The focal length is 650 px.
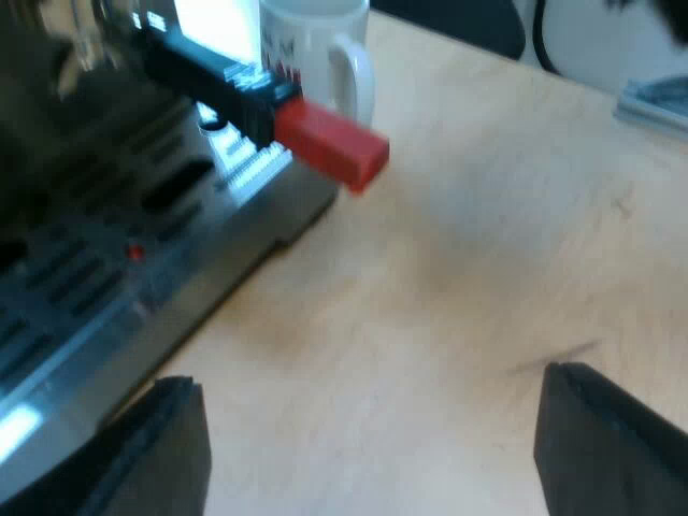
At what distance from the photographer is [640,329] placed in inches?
16.32

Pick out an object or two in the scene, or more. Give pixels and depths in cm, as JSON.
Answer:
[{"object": "slotted metal drip tray", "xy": [231, 176], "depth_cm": 39.5}, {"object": "espresso machine", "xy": [98, 290], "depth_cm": 33.0}, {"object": "white mug", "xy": [316, 49], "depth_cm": 46.5}]

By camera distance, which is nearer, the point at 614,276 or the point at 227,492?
the point at 227,492

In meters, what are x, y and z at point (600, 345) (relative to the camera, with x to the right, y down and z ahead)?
(0.152, 0.044, 0.403)

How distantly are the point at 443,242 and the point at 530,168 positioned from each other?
11.8 cm

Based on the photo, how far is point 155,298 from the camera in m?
0.335

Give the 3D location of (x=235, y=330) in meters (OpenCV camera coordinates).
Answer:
(-0.070, 0.034, 0.390)

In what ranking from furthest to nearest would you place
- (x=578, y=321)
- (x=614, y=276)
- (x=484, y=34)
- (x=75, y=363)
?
(x=484, y=34)
(x=614, y=276)
(x=578, y=321)
(x=75, y=363)

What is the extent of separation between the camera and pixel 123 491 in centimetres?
8.4

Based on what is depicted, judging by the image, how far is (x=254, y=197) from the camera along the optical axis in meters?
0.387

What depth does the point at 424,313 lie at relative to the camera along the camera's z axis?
41.0 centimetres

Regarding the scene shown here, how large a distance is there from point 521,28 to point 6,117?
870 millimetres

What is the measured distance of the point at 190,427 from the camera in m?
0.111

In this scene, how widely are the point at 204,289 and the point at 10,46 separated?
0.160 meters

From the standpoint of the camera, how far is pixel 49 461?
29.5cm

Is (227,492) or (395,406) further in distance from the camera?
(395,406)

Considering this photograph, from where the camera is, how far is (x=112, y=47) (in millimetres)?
309

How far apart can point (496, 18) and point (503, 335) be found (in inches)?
31.46
